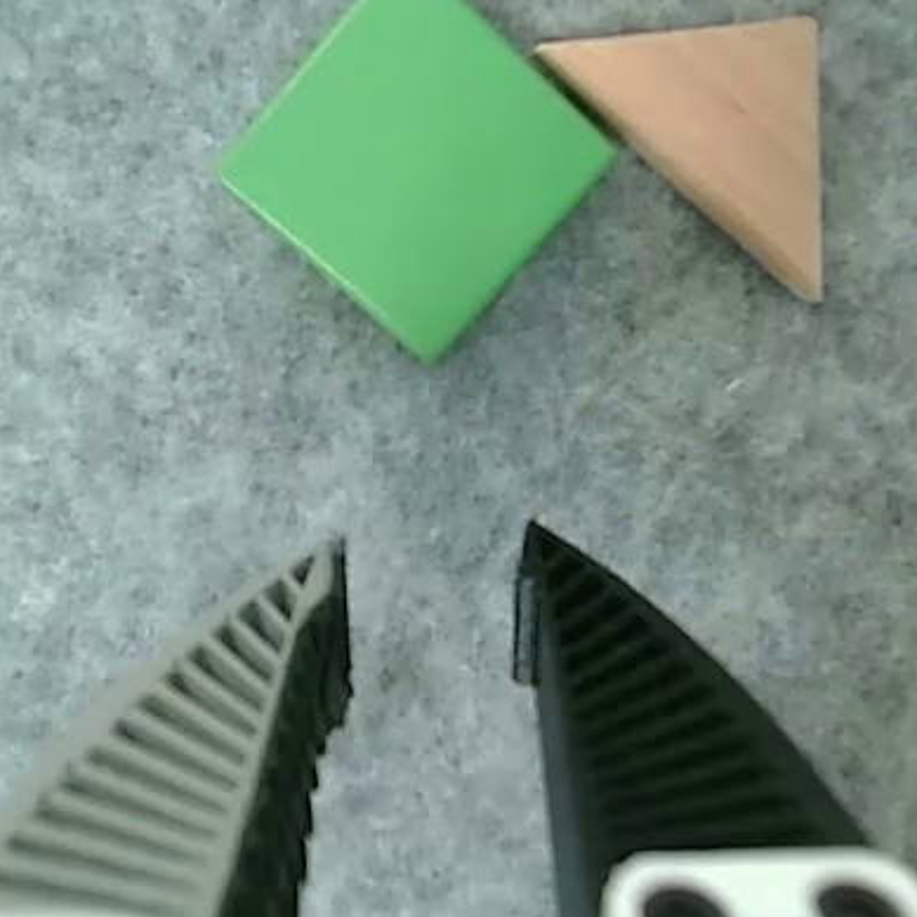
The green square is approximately 34 millimetres in width.
